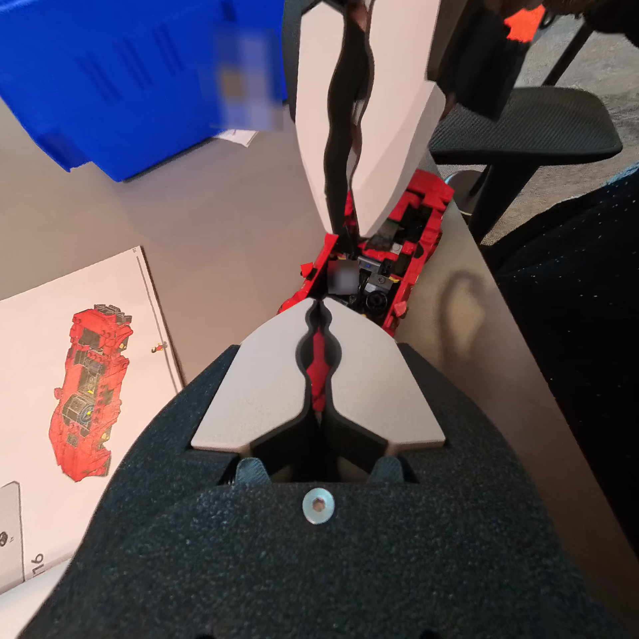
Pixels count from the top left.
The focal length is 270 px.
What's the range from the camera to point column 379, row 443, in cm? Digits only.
6.4
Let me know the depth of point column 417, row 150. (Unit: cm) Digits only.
10.2
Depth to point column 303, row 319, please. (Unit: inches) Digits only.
4.3
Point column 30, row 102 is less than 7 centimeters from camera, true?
No
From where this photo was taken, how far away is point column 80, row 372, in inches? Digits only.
7.0
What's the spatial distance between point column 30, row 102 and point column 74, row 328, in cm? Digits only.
13.7
